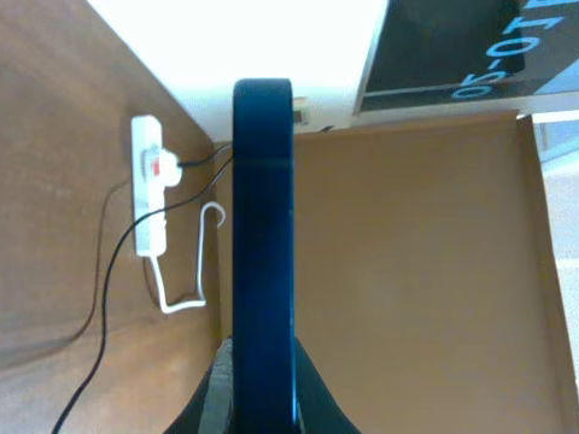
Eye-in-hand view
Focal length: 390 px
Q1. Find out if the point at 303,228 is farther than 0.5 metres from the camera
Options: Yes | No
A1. Yes

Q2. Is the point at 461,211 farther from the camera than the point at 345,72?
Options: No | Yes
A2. Yes

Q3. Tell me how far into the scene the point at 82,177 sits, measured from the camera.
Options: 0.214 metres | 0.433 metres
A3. 0.433 metres

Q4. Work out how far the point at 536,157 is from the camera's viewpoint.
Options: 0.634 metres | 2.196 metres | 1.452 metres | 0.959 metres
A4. 0.959 metres

